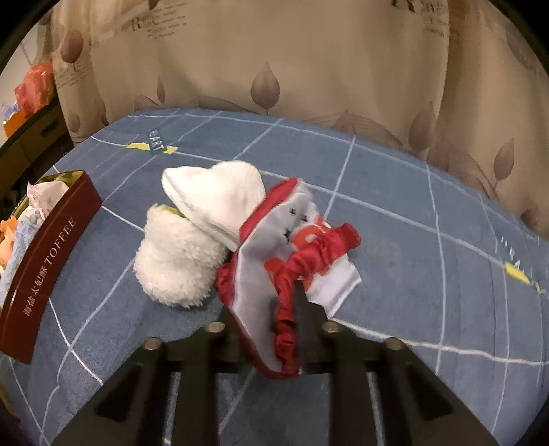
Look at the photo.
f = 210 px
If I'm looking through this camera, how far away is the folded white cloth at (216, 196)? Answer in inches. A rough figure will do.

The camera is 5 in from the folded white cloth at (216, 196).

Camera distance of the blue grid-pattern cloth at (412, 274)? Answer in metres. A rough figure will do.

The camera is 0.15 m from the blue grid-pattern cloth at (412, 274).

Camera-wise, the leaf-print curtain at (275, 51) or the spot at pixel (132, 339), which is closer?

Looks like the spot at pixel (132, 339).

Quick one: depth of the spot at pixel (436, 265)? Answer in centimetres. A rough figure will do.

It's 15 cm away.

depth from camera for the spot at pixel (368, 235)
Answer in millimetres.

Depth: 172 mm.

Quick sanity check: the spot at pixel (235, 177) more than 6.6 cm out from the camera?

Yes.

